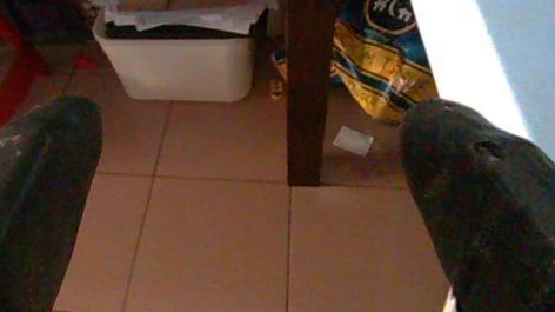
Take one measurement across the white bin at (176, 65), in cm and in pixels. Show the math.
True size ≈ 28.9 cm
Opposite edges: (107, 55), (252, 77)
Size in the image = √((252 − 107)² + (77 − 55)²) = 147 px
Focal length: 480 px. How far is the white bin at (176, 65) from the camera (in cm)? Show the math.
Depth = focal length × true size ÷ size in the image = 480 × 28.9 ÷ 147 = 94.4 cm
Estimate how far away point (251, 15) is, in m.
0.841
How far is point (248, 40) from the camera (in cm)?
87.4
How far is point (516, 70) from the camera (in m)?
0.143
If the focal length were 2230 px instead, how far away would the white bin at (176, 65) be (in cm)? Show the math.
Depth = focal length × true size ÷ size in the image = 2230 × 28.9 ÷ 147 = 438.4 cm
